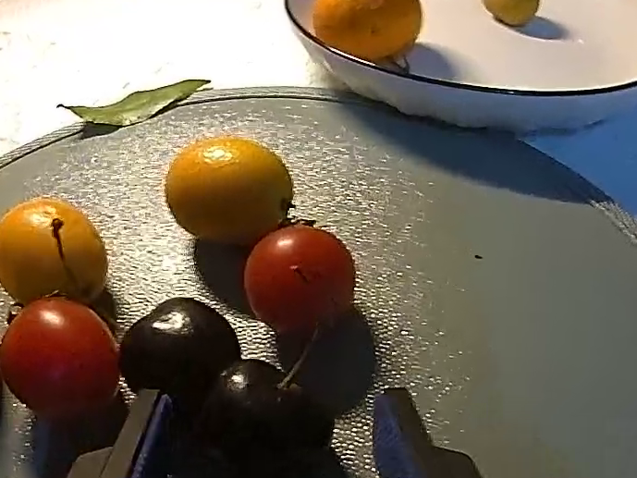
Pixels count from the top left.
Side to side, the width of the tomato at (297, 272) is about 2.7 cm.
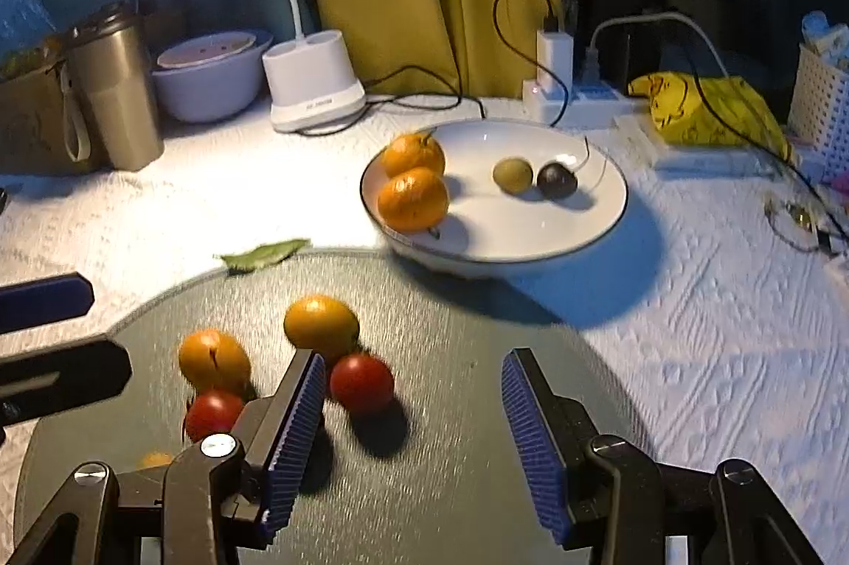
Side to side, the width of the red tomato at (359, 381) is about 2.8 cm.
